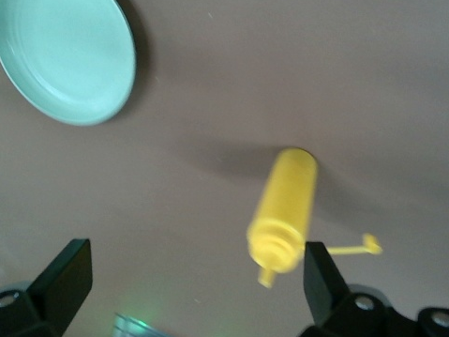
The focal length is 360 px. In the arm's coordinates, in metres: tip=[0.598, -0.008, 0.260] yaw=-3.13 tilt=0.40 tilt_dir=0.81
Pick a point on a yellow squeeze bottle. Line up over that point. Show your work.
Yellow squeeze bottle: pixel (277, 230)
Going straight down, the gripper lands at: (280, 82)
Error right in the image ≈ 0.021 m
Error up in the image ≈ -0.084 m
Image right, in the arm's axes = (cos(yaw), sin(yaw)) = (cos(-3.13), sin(-3.13)) = (-1.000, -0.012)
Image up, in the arm's axes = (-sin(yaw), cos(yaw)) = (0.012, -1.000)
Move = error right * image right + error up * image up = 0.021 * (-1.000, -0.012) + (-0.084) * (0.012, -1.000) = (-0.022, 0.084) m
Goal = tip + move = (0.598, -0.008) + (-0.022, 0.084) = (0.576, 0.076) m
Length of the move = sqrt((-0.022)^2 + 0.084^2) = 0.087 m
Lined up to begin with (within 0.02 m)? 0.087 >= 0.02, so no
